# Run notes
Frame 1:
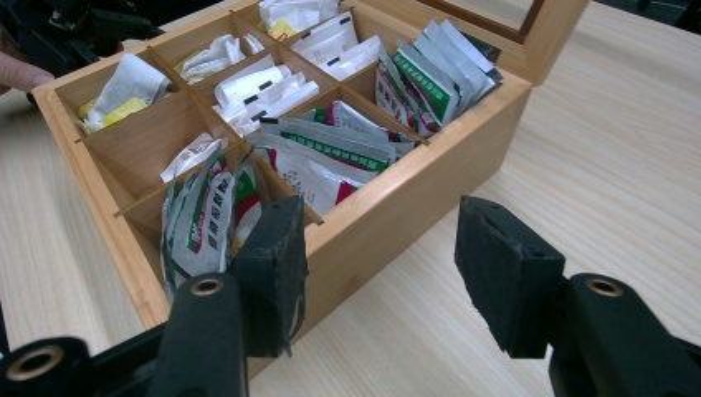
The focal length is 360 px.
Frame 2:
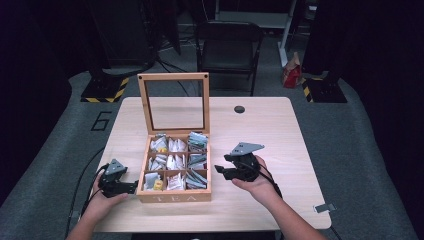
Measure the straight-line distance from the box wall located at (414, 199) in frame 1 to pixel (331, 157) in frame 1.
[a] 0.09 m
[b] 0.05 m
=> [b]
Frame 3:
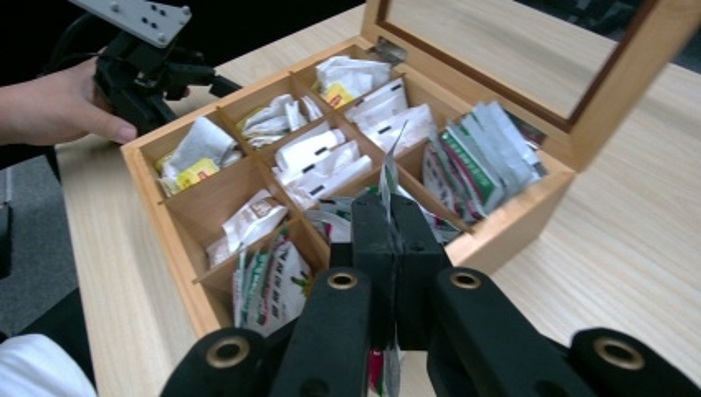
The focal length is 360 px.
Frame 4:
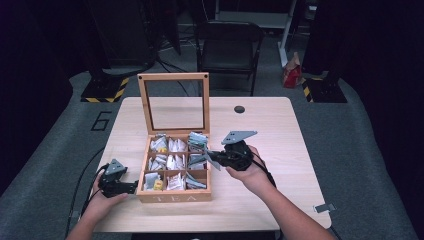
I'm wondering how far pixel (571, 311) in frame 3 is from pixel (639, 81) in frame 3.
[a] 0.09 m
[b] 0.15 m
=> [b]
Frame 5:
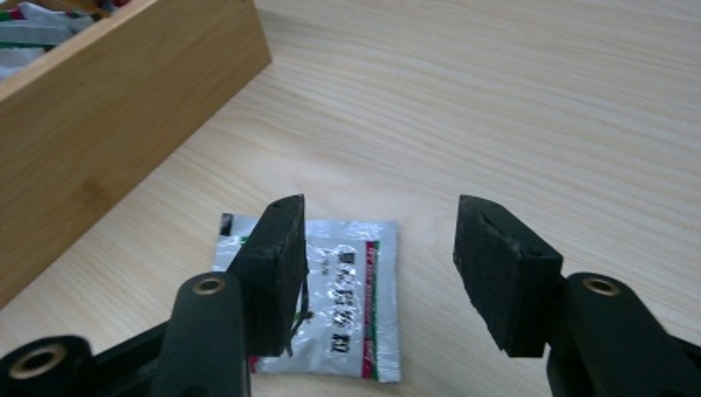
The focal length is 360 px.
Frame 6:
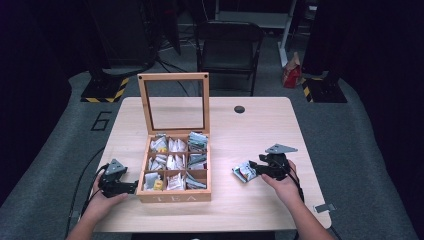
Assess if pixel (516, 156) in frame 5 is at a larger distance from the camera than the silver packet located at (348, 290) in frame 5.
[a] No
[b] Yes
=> [b]
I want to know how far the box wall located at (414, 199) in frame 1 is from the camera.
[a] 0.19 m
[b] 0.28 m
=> [a]
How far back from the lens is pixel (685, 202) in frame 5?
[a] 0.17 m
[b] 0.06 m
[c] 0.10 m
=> [a]
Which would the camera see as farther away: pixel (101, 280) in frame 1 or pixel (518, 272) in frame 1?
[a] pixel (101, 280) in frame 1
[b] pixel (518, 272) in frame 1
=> [a]
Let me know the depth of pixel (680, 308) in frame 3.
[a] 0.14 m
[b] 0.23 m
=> [b]
